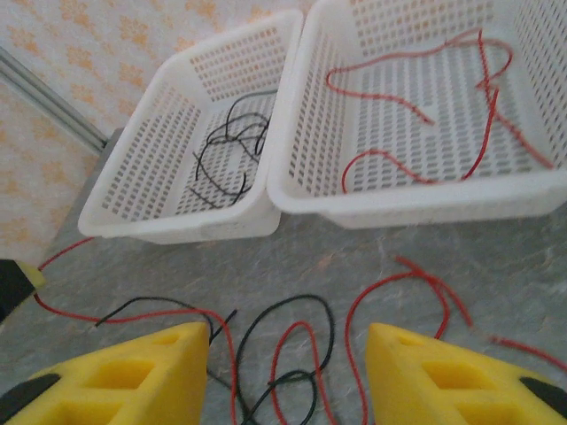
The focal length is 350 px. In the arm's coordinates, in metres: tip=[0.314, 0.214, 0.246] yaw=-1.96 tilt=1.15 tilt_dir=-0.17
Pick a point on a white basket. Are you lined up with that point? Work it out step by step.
White basket: at (143, 198)
Going straight down, the gripper lands at: (424, 421)
Offset right in the picture ≈ -0.308 m
Offset up in the picture ≈ 0.280 m
Picture right, in the arm's axes = (cos(yaw), sin(yaw)) = (cos(-1.96), sin(-1.96)) = (-0.379, -0.925)
Picture up, in the arm's axes = (-sin(yaw), cos(yaw)) = (0.925, -0.379)
Move = offset right · picture right + offset up · picture up = -0.308 · (-0.379, -0.925) + 0.280 · (0.925, -0.379) = (0.376, 0.179) m
Goal = tip + move = (0.314, 0.214) + (0.376, 0.179) = (0.690, 0.393) m
Length of the move = √(0.376² + 0.179²) = 0.416 m
Lined up (within 0.02 m)? 0.416 ≥ 0.02, so no
